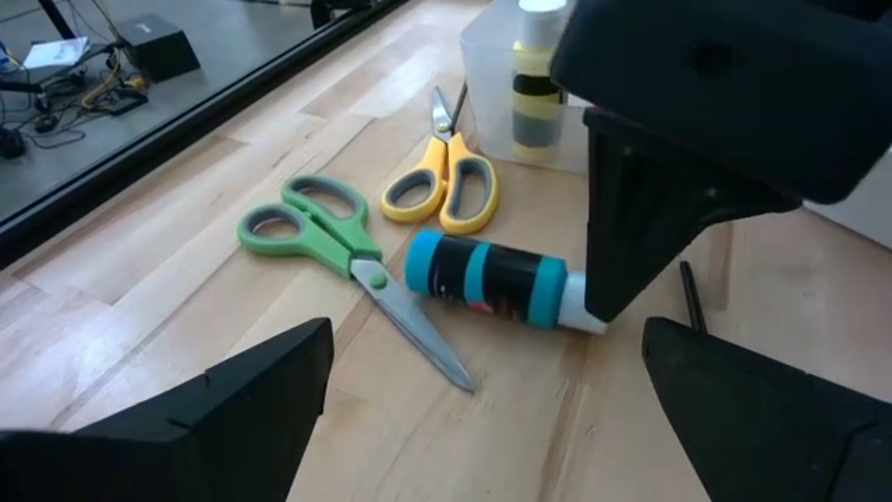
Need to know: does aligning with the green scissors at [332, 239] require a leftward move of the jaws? yes
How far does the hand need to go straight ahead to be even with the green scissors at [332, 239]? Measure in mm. around 163mm
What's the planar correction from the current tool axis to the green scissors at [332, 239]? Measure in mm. 82mm to the left, 28mm down
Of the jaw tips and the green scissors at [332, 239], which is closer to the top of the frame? the green scissors at [332, 239]
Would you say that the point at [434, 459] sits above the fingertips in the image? no
